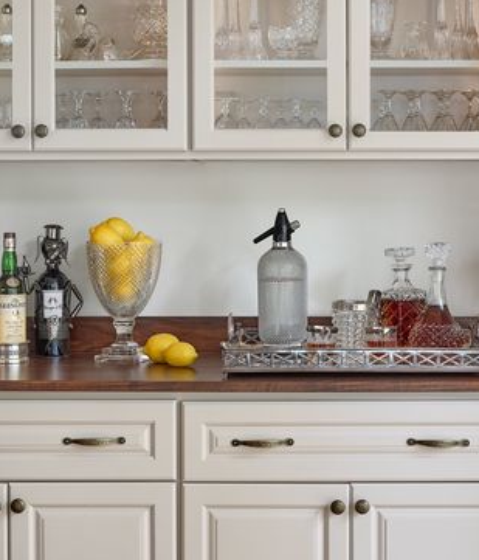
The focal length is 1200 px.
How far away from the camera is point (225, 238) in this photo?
10.8ft

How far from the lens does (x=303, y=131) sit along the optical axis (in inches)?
117

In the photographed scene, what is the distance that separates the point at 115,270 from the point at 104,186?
14.8 inches

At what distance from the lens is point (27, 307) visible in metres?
3.30

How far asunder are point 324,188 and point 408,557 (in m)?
1.05

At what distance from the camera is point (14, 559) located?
2.79 metres

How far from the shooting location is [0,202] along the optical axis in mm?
3356

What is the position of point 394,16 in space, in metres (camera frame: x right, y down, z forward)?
(0.39, -0.66, 2.96)

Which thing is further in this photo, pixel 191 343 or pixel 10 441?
pixel 191 343

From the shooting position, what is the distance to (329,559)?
8.86 feet

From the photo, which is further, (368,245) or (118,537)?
(368,245)

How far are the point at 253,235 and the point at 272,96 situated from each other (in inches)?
17.8

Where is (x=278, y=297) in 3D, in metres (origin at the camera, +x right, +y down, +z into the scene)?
(0.10, 0.04, 2.94)

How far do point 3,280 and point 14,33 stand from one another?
0.62 m

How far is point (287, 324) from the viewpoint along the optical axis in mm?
2948

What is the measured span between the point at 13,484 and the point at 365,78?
126 centimetres

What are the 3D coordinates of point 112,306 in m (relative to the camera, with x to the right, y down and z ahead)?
(-0.32, 0.06, 3.07)

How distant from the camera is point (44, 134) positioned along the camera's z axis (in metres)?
3.02

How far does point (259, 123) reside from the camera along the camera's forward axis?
299cm

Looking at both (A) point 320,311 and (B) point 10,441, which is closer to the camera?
(B) point 10,441

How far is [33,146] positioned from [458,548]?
1.41 m
